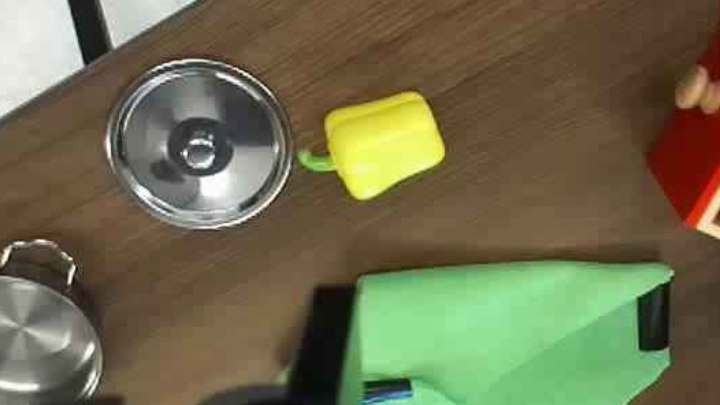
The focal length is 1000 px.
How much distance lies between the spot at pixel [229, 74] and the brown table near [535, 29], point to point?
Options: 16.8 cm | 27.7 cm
16.8 cm
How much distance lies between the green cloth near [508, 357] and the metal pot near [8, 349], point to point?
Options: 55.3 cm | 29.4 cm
29.4 cm
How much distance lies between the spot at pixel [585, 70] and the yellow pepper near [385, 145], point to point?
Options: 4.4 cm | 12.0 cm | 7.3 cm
12.0 cm
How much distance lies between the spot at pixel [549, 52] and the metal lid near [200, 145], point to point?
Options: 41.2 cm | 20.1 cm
20.1 cm
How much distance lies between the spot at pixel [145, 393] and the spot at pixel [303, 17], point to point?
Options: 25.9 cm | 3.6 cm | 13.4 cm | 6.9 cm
25.9 cm
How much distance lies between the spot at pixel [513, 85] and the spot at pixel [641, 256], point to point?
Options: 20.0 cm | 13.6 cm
13.6 cm
